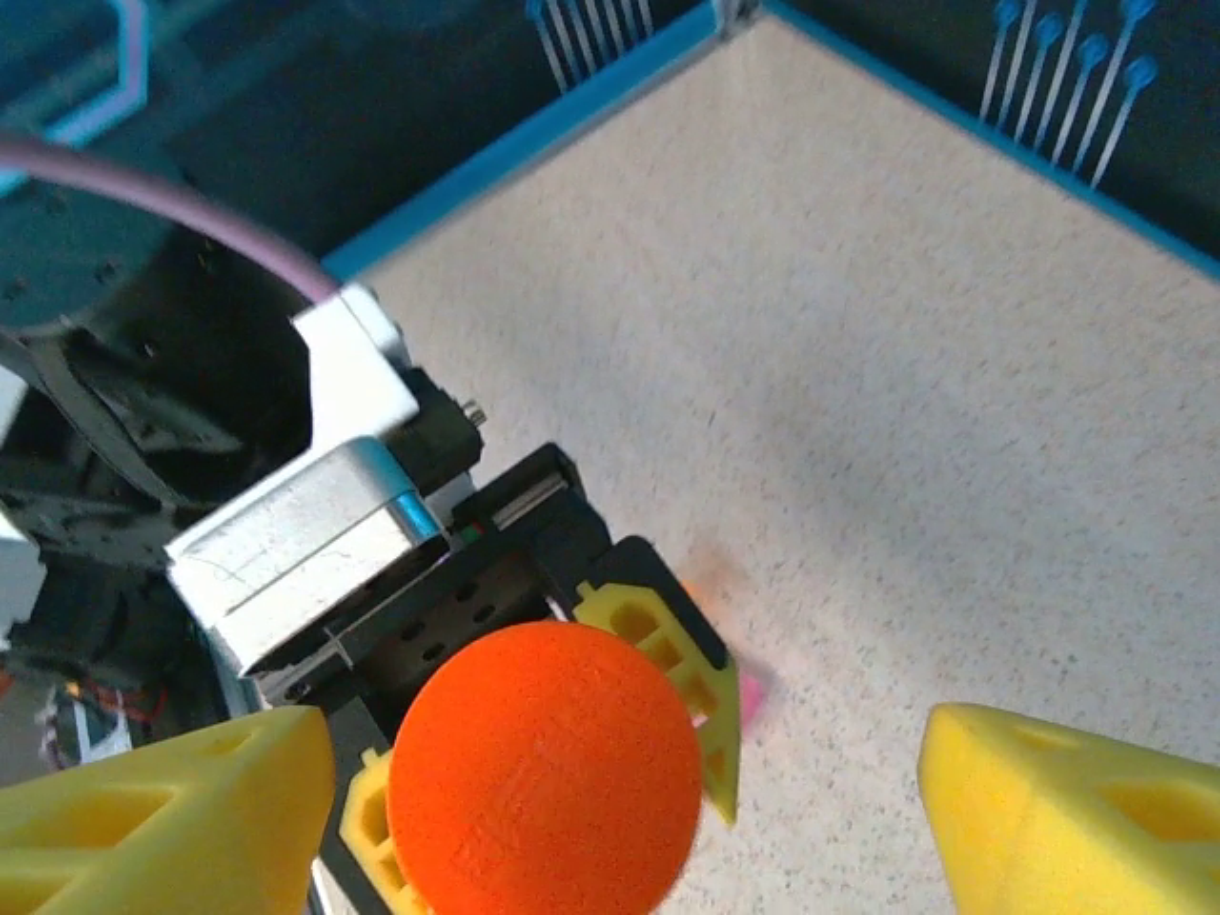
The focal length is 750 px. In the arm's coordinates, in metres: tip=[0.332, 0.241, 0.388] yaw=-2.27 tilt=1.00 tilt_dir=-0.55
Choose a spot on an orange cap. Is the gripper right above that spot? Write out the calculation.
Orange cap: pixel (544, 792)
Going straight down, the gripper lands at: (661, 769)
Offset right in the picture ≈ -0.017 m
Offset up in the picture ≈ -0.003 m
Picture right, in the arm's axes = (cos(yaw), sin(yaw)) = (cos(-2.27), sin(-2.27)) = (-0.644, -0.765)
Picture up, in the arm's axes = (-sin(yaw), cos(yaw)) = (0.765, -0.644)
Move = offset right * picture right + offset up * picture up = -0.017 * (-0.644, -0.765) + (-0.003) * (0.765, -0.644) = (0.009, 0.015) m
New position = tip + move = (0.332, 0.241) + (0.009, 0.015) = (0.341, 0.256) m
Length of the move = sqrt(0.009^2 + 0.015^2) = 0.017 m
Lined up (within 0.02 m)? 0.017 < 0.02, so yes
